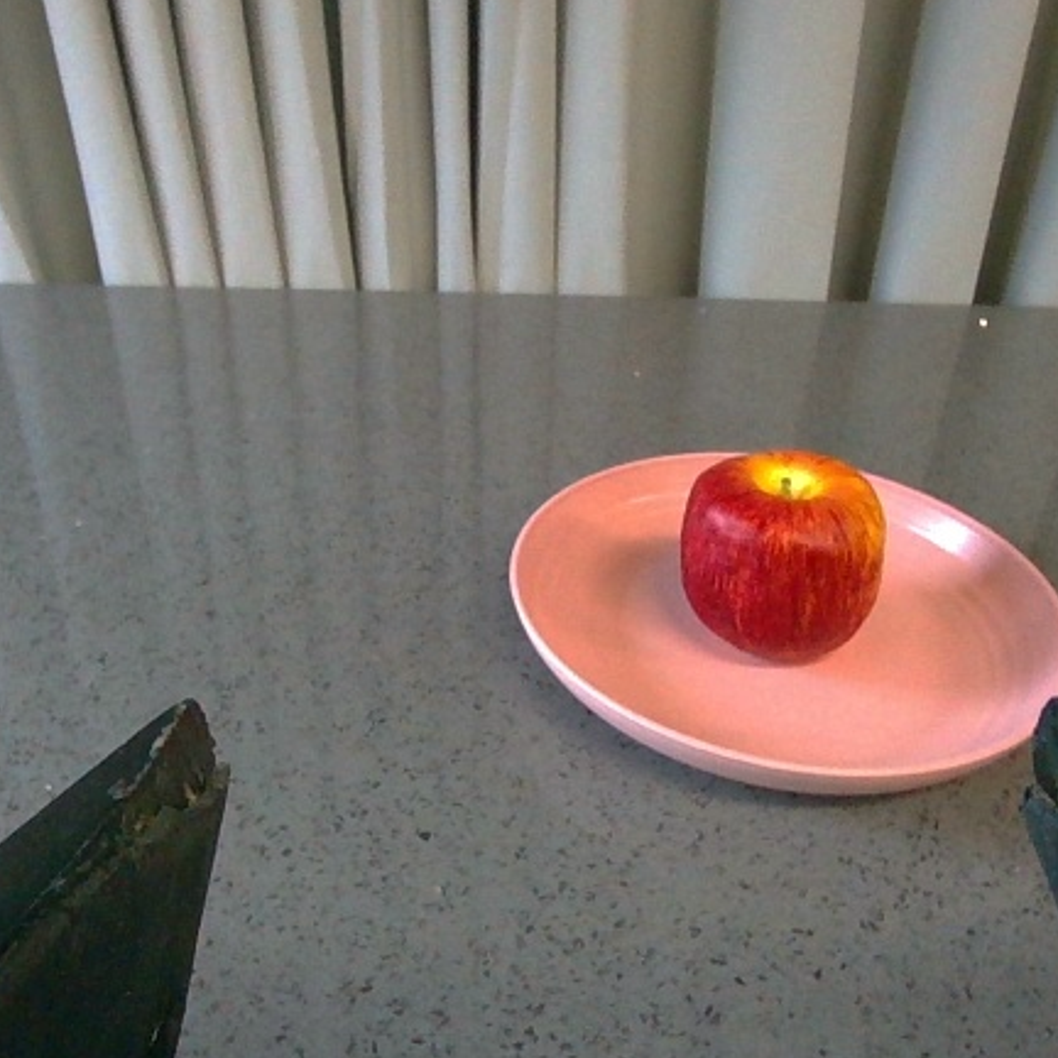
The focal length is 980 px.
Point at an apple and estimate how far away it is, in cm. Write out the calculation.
Pixel: (782, 525)
Edges: (783, 451), (783, 662)
Apparent span = 662 - 451 = 211 px
Real span ≈ 7.2 cm
Distance from the camera = focal length × real span / apparent span = 980 × 7.2 / 211 = 33.4 cm
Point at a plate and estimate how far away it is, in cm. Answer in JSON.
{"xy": [941, 684], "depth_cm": 33.6}
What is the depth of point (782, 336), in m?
0.668
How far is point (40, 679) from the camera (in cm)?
34.3
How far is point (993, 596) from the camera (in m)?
0.362
